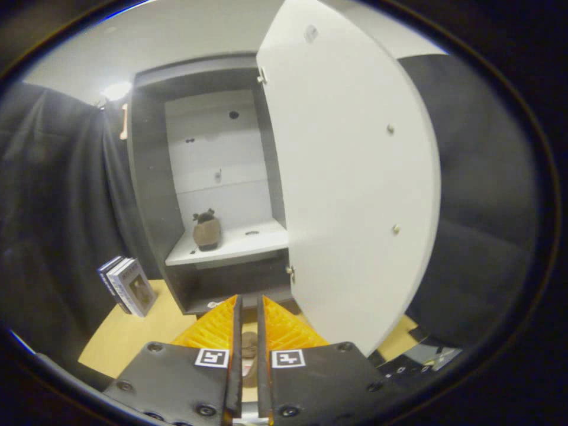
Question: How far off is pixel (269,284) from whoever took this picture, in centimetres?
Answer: The image puts pixel (269,284) at a depth of 58.8 cm.

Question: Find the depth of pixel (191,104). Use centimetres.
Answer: By my estimate, pixel (191,104) is 55.7 cm from the camera.

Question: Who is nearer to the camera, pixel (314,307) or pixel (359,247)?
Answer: Measured from the camera, the closer of pixel (314,307) and pixel (359,247) is pixel (359,247).

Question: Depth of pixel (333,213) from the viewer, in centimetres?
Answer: From where the picture was taken, pixel (333,213) is about 25.8 cm away.

